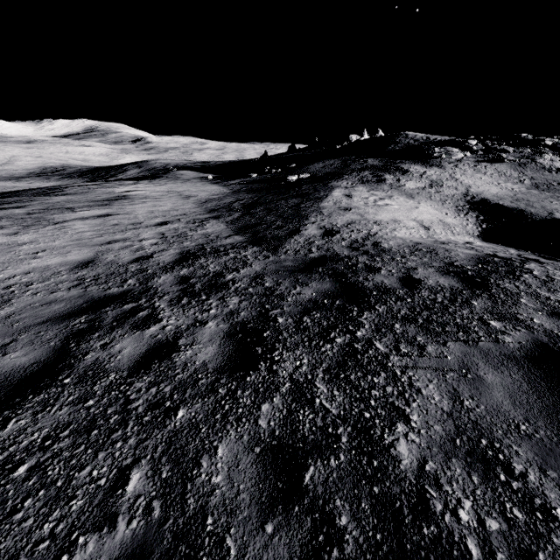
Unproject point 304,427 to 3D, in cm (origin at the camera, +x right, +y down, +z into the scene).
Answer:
(20, 118, 224)

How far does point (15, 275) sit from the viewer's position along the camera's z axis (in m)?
5.62

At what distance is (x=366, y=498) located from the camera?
1746 mm

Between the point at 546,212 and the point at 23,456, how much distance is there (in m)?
18.7

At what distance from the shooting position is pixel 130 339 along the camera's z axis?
3.52m

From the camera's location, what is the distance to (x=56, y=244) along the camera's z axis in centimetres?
745

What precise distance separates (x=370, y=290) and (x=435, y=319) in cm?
116

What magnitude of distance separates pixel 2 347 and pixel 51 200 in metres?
13.0

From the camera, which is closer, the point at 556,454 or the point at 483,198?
the point at 556,454

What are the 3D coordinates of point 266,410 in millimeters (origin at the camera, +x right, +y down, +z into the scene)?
(-117, 1127, 2412)

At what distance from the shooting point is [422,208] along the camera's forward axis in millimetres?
12789

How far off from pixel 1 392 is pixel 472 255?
8008mm

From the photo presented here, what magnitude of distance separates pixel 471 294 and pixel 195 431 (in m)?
4.33

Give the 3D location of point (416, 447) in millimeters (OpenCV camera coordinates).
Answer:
(992, 1221, 2041)

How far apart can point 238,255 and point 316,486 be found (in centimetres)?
548

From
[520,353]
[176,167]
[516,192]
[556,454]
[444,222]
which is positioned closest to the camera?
[556,454]

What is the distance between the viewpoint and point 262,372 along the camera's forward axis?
2.87 meters

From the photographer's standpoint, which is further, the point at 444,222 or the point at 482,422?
the point at 444,222

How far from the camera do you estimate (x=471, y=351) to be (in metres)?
3.04

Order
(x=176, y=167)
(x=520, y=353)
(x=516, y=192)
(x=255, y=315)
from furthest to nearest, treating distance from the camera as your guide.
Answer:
1. (x=176, y=167)
2. (x=516, y=192)
3. (x=255, y=315)
4. (x=520, y=353)

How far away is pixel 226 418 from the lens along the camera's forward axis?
236cm

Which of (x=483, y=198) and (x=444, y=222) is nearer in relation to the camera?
(x=444, y=222)

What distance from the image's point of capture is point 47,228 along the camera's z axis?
884 cm
